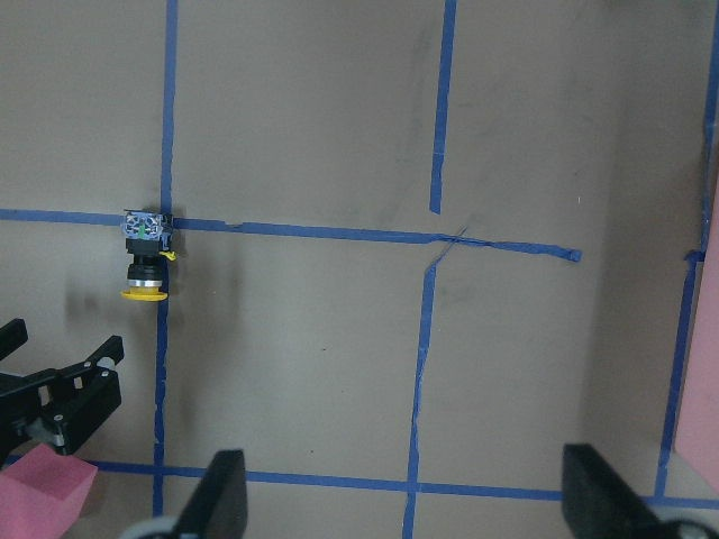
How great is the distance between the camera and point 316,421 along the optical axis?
0.493 m

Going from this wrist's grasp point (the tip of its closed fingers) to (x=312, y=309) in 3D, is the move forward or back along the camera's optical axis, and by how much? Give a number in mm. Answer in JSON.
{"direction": "forward", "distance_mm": 320}

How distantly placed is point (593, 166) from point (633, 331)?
6.17 inches

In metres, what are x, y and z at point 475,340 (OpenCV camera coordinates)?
(0.106, 0.064, 0.483)

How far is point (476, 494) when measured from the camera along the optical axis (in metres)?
0.501

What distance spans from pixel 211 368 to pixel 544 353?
0.310 metres

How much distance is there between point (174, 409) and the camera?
49.3 centimetres

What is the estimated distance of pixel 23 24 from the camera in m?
0.452

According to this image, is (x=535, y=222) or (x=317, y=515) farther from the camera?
(x=317, y=515)

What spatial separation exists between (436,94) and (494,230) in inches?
5.16

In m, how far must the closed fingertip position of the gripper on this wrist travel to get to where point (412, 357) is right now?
0.328

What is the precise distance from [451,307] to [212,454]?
10.46 inches

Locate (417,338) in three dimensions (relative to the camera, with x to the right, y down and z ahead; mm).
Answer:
(52, 62, 483)

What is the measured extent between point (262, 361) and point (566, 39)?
39.4 cm

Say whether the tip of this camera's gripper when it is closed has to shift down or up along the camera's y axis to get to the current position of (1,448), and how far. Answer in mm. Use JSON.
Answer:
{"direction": "down", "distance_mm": 53}

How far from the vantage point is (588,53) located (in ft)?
1.484

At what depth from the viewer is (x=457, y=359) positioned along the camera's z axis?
1.594 feet

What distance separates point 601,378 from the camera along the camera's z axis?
48.7 centimetres

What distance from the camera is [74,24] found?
0.452 metres

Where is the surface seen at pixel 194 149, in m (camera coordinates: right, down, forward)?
(-0.148, -0.108, 0.464)

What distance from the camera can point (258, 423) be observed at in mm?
494

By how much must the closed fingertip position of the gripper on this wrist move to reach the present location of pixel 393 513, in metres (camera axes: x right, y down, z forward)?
(0.020, 0.177, 0.343)

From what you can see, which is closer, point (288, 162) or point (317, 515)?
point (288, 162)

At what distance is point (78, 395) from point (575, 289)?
1.359ft
